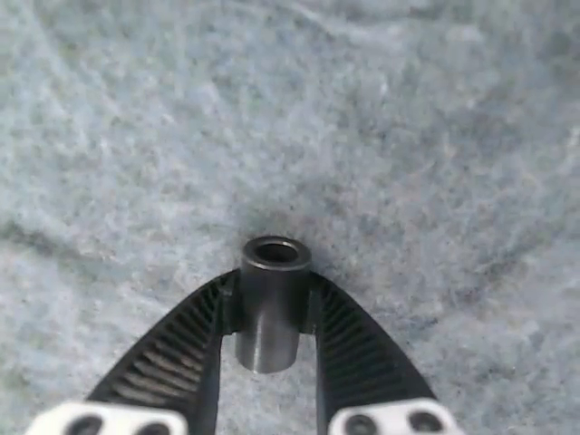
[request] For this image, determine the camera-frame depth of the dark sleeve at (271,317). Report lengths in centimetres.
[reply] 10.6 cm
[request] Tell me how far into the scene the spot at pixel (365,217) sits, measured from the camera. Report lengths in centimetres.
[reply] 11.2 cm
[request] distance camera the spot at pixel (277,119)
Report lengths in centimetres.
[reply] 10.2 cm
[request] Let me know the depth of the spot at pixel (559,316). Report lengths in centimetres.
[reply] 12.3 cm
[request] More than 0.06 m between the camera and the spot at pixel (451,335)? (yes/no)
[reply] yes
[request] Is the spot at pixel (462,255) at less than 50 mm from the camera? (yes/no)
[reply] no
